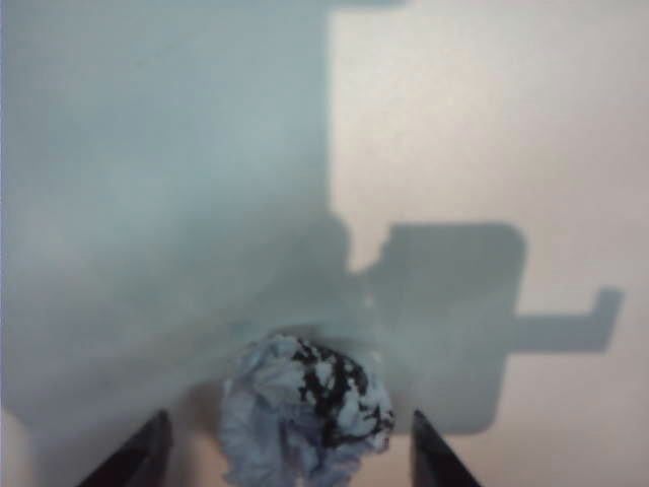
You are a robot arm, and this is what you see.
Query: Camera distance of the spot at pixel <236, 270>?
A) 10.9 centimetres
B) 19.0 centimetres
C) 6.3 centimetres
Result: A)
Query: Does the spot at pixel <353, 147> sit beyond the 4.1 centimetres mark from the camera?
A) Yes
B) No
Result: A)
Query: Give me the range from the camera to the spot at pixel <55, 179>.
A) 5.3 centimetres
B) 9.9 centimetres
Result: B)
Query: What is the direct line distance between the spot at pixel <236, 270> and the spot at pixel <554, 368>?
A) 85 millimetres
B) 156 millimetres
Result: A)
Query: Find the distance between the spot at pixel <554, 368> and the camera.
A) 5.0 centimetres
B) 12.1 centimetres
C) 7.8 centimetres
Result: B)
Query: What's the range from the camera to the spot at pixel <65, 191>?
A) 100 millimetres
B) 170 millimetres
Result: A)
